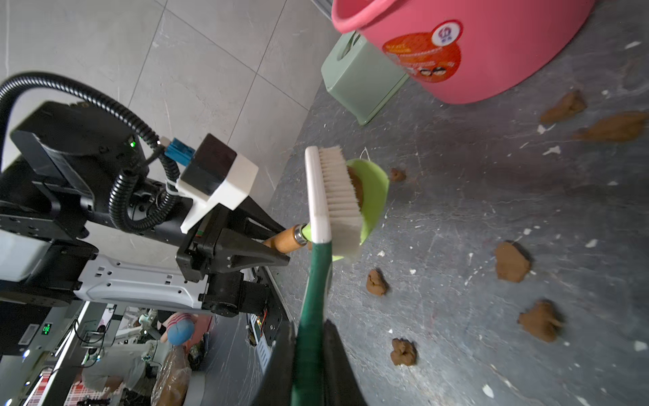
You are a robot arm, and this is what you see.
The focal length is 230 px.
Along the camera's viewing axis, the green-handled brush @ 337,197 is 131 mm out.
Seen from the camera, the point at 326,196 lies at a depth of 130 mm.
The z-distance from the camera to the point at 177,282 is 426 mm.
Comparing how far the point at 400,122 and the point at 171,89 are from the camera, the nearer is the point at 400,122.
